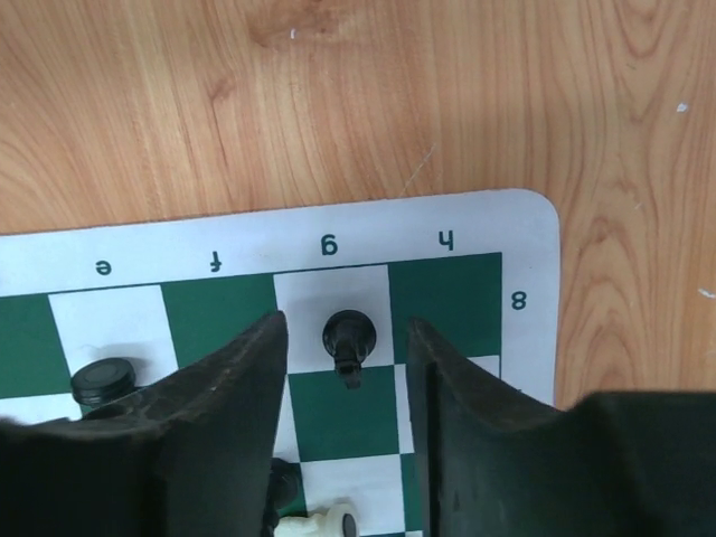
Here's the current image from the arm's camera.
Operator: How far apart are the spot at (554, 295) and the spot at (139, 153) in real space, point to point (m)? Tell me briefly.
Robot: 0.140 m or so.
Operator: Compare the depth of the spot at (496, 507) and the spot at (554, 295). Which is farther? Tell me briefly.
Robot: The spot at (554, 295) sits farther back.
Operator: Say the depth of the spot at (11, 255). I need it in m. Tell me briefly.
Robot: 0.152 m.
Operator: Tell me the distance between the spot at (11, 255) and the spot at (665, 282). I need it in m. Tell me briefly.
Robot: I'd say 0.214 m.
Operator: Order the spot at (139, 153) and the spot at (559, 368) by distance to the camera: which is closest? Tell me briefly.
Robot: Going with the spot at (139, 153).
